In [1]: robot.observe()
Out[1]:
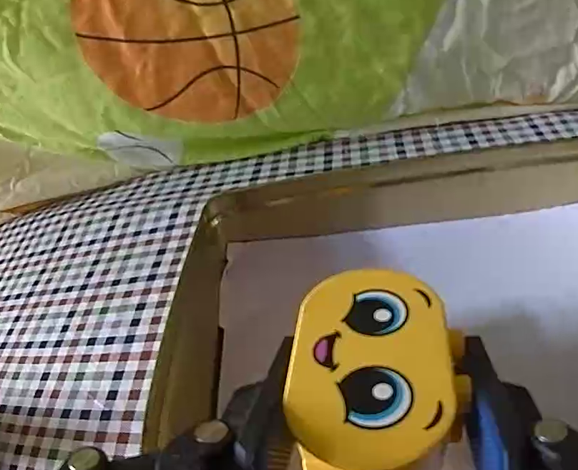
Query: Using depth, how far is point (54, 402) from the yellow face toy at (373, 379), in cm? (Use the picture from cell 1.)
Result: 19.3
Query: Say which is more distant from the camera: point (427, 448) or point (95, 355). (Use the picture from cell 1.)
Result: point (95, 355)
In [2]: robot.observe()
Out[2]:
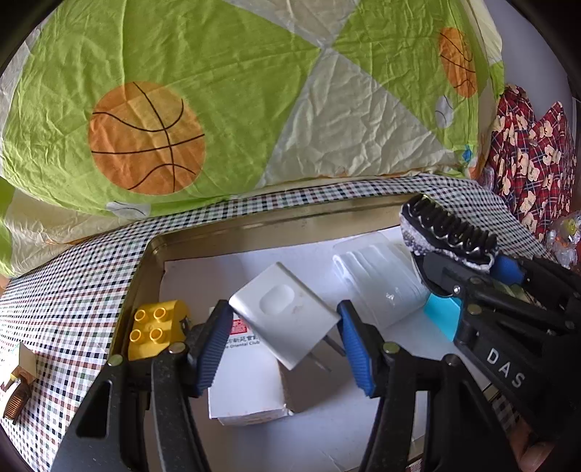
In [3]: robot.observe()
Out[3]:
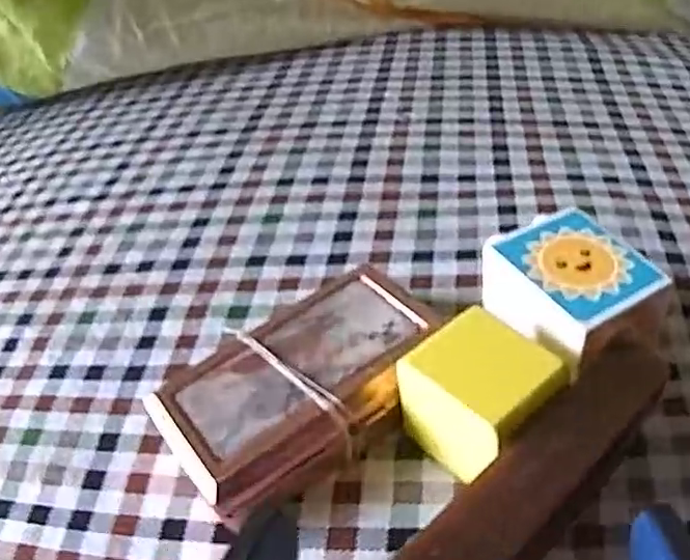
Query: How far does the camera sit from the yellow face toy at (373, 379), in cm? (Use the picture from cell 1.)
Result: 9.3
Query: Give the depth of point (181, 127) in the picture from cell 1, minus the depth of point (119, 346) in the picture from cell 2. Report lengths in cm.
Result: 21.3
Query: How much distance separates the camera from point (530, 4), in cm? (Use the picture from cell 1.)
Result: 25.4
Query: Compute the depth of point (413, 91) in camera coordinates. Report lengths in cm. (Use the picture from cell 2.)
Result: 24.3
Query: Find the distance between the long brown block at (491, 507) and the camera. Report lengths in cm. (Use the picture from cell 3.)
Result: 11.0
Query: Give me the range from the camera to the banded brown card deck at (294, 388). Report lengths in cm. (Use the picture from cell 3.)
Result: 14.7
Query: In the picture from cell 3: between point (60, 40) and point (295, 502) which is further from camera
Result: point (60, 40)
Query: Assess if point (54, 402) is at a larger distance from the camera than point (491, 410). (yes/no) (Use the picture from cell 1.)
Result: Yes.
